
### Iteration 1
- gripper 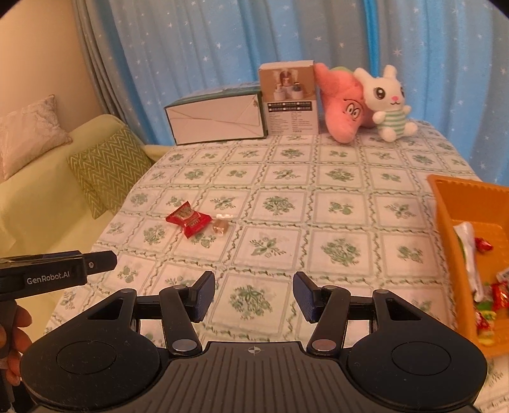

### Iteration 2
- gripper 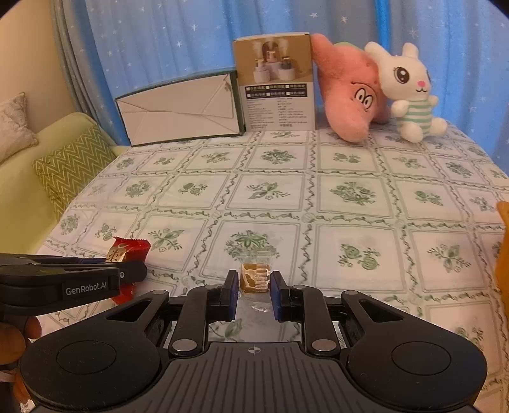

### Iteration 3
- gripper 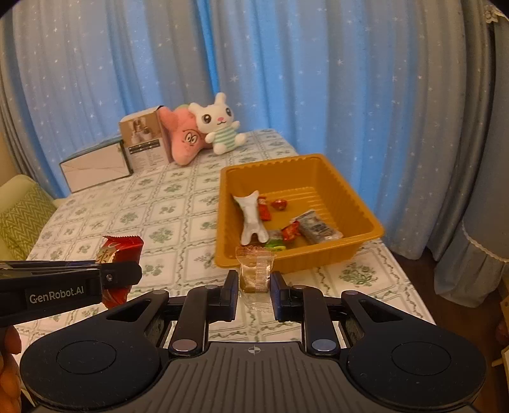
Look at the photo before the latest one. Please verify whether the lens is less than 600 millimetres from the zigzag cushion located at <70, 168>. No.
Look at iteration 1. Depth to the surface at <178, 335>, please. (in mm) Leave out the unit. 61
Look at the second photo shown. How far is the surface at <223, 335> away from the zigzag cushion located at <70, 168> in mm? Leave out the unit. 1082
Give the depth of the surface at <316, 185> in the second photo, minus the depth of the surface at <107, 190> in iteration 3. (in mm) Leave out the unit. -364
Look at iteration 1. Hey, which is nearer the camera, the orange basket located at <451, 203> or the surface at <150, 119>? orange basket located at <451, 203>
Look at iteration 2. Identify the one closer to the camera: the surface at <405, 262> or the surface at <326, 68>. surface at <405, 262>
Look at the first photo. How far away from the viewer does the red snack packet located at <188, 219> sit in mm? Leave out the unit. 358
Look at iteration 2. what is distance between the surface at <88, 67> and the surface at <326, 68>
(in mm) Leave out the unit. 1222
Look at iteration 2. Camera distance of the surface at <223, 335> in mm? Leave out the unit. 164
